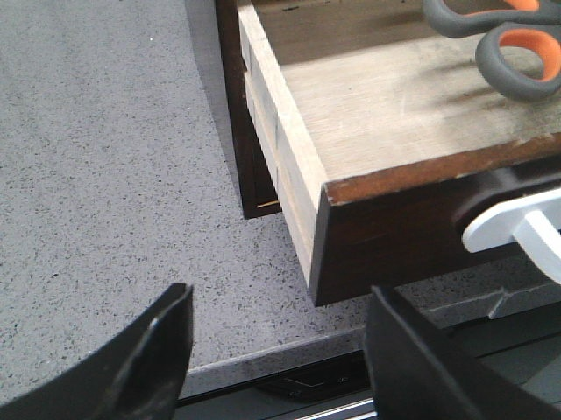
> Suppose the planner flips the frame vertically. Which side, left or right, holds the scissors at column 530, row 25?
right
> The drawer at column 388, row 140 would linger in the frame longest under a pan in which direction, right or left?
right
